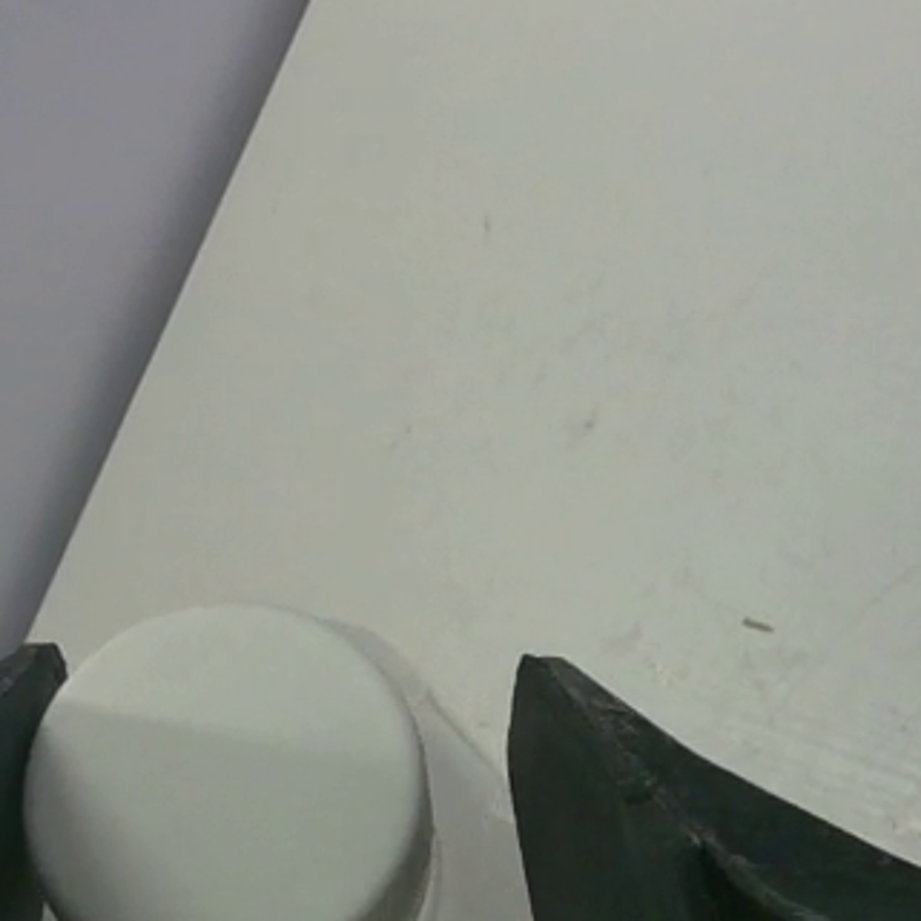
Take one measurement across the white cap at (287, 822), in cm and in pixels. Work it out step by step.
Real size: about 4.0 cm
Edges: (27, 822), (428, 822)
Size in the image = 428 - 27 = 401 px
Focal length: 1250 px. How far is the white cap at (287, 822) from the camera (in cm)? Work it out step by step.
Depth = focal length * real size / size in the image = 1250 * 4.0 / 401 = 12.5 cm
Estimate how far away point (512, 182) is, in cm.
64.7
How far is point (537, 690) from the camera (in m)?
0.134
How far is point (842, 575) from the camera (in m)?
0.491
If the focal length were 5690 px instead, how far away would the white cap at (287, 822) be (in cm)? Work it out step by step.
Depth = focal length * real size / size in the image = 5690 * 4.0 / 401 = 56.8 cm
